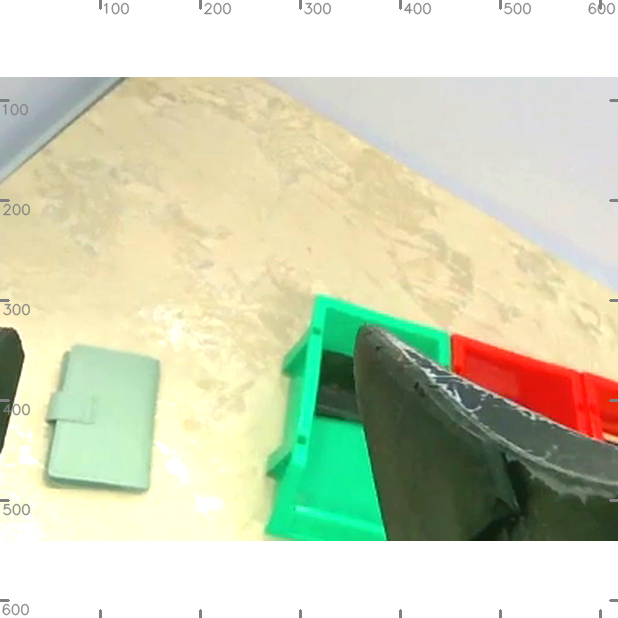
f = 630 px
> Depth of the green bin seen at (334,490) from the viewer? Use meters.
It's about 0.510 m away.
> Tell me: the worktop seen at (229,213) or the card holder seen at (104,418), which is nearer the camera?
The card holder, I think.
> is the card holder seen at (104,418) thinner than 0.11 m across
Yep
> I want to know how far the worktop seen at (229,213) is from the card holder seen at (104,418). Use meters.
Roughly 0.249 m.
